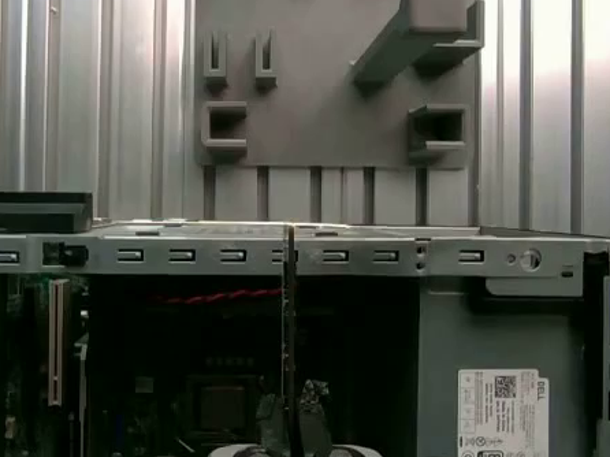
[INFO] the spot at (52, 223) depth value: 23.9 centimeters
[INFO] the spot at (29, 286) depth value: 37.1 centimeters
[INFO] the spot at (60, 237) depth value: 22.5 centimeters
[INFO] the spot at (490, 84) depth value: 41.6 centimeters
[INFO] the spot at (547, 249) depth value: 24.9 centimeters
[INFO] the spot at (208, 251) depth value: 23.1 centimeters
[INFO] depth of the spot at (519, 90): 41.8 centimeters
